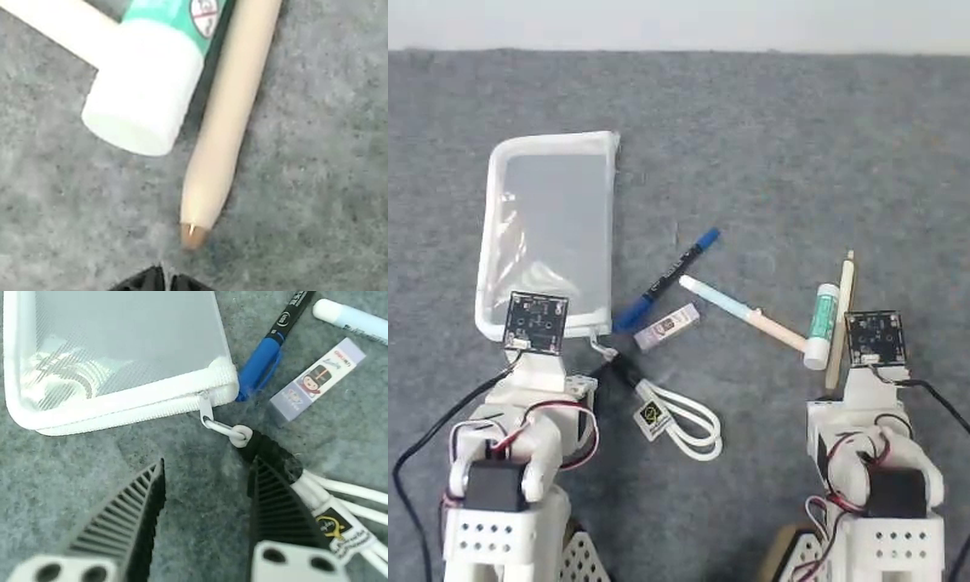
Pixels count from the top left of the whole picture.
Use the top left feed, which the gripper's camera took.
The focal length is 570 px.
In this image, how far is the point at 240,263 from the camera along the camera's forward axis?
134 mm

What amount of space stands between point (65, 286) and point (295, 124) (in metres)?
0.068

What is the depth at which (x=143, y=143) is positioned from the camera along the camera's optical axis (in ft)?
0.403

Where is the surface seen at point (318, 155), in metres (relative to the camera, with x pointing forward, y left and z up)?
(0.139, -0.030, -0.002)

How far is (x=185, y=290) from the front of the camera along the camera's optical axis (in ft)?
0.390

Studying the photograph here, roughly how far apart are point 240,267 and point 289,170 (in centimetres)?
2.6

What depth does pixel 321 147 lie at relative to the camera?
0.456 ft

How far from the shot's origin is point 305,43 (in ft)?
0.473

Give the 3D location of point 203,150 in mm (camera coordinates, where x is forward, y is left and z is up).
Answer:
(135, -2, -1)

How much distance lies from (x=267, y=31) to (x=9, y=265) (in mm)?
83

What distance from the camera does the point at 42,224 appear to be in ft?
0.452

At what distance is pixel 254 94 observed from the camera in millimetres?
142

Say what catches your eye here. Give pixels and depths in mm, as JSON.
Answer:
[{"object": "beige pen", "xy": [242, 75], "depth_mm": 137}, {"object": "green glue stick", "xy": [177, 24], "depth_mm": 122}]

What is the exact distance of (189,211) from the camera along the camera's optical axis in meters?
0.132
